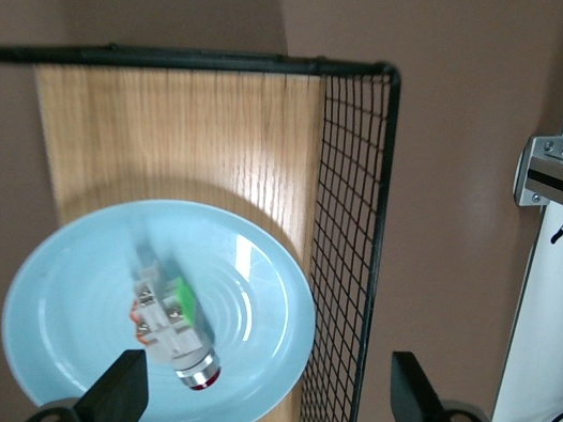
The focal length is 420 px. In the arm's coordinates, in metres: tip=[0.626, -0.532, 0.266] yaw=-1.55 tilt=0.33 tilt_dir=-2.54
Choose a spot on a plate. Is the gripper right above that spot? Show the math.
Plate: pixel (67, 326)
Spot straight below the gripper: (247, 259)
Offset right in the picture ≈ -0.115 m
Offset up in the picture ≈ -0.037 m
Picture right, in the arm's axes = (cos(yaw), sin(yaw)) = (cos(-1.55), sin(-1.55)) = (0.021, -1.000)
Picture up, in the arm's axes = (-sin(yaw), cos(yaw)) = (1.000, 0.021)
Move = offset right × picture right + offset up × picture up = -0.115 × (0.021, -1.000) + (-0.037) × (1.000, 0.021) = (-0.039, 0.114) m
Target = tip + move = (0.626, -0.532) + (-0.039, 0.114) = (0.587, -0.418) m
Length of the move = √((-0.039)² + 0.114²) = 0.120 m
Lined up (within 0.02 m)? 0.120 ≥ 0.02, so no
